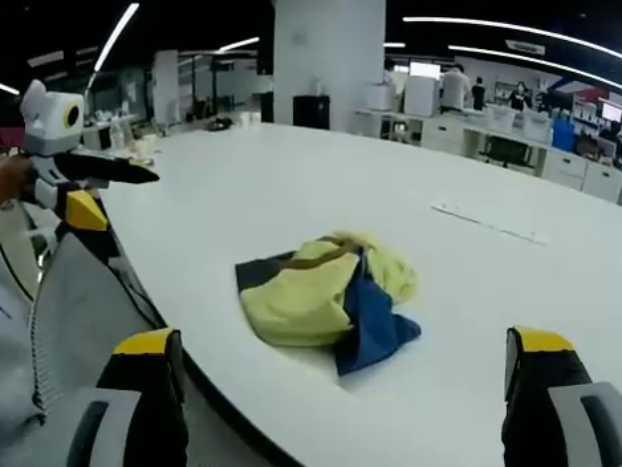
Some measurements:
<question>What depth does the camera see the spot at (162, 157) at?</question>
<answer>110.6cm</answer>
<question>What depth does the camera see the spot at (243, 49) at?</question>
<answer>566.5cm</answer>
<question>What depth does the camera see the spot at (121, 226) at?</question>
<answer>56.2cm</answer>
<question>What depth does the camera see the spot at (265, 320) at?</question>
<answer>31.4cm</answer>
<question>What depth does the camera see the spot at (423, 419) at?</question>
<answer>21.1cm</answer>
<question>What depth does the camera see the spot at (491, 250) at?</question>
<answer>45.0cm</answer>
